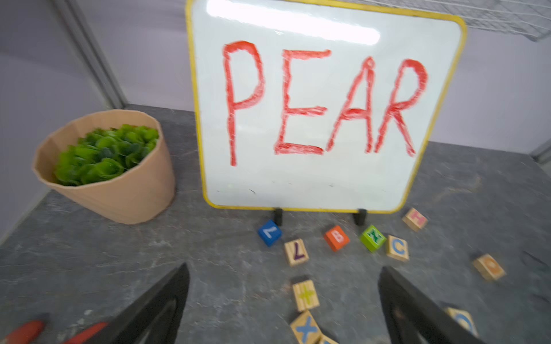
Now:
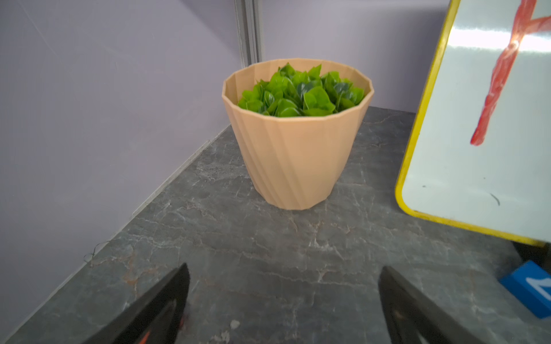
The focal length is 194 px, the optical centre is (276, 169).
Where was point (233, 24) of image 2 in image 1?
[62, 46]
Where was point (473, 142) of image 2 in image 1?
[232, 164]
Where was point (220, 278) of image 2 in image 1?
[76, 288]
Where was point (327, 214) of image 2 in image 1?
[166, 219]
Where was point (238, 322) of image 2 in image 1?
[90, 310]
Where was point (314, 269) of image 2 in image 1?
[150, 259]
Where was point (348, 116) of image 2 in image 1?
[131, 174]
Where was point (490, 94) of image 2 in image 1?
[230, 139]
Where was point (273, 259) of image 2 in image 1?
[121, 262]
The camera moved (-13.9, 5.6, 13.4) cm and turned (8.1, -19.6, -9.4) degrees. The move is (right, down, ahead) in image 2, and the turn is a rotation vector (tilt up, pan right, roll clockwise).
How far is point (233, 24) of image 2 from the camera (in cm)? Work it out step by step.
Same point in image 1: (62, 46)
Lens distortion: small, but non-square pixels can throw off triangulation
Depth ≈ 38.1 cm
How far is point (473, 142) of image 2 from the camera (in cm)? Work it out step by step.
Same point in image 1: (232, 164)
Lens distortion: small
Without the rotation = (232, 164) rotated by (-8.1, 19.6, 9.4) degrees = (298, 190)
Disparity in x = 298 − 473 = -175 px
Pixels from centre = 298 − 276 = 22 px
Depth = (focal length × move right − pixels from centre × move ahead) / disparity = (194 × (-13.9) − 22 × 13.4) / (-175) = (-2696.6 − 294.8) / (-175) = -2991.4 / (-175) = 17.1 cm
